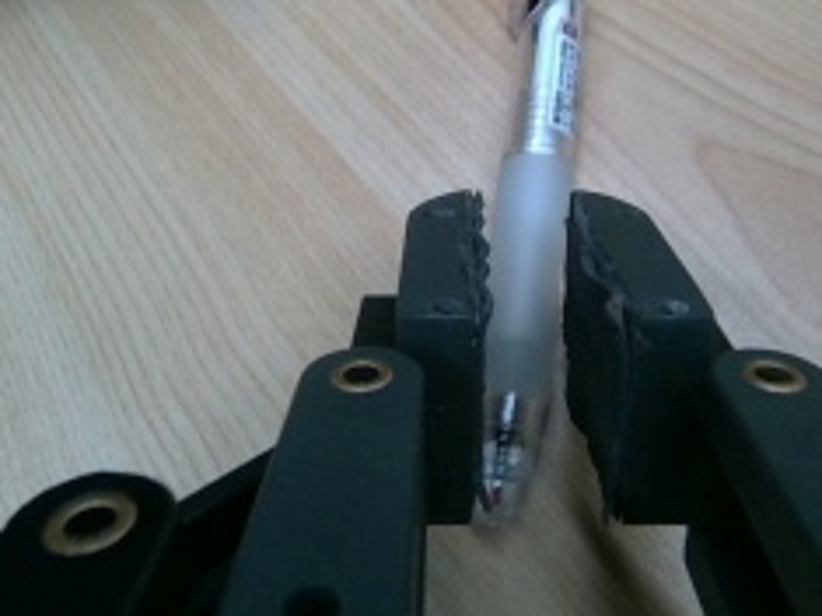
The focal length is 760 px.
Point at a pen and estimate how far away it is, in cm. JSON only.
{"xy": [547, 5], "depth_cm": 13.8}
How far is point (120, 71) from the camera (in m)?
0.160
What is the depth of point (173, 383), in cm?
12.0
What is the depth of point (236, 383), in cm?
11.9
